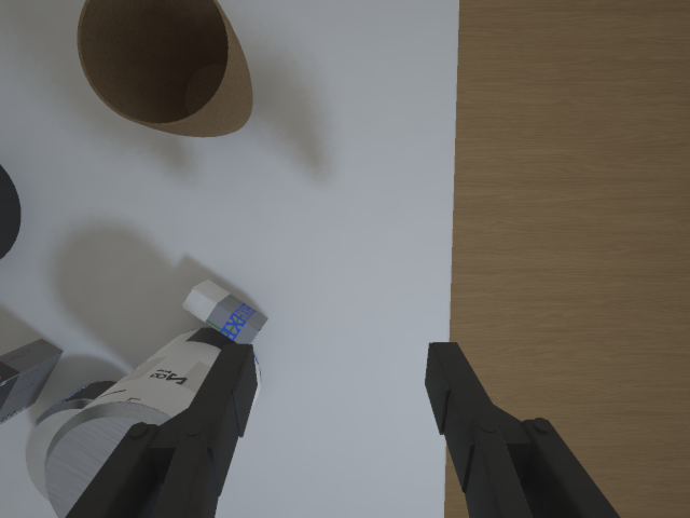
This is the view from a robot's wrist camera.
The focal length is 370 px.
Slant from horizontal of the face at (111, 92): 88°
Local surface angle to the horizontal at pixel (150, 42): 82°
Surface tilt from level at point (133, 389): 90°
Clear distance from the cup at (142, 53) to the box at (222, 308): 0.09 metres
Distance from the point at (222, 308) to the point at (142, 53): 0.15 metres
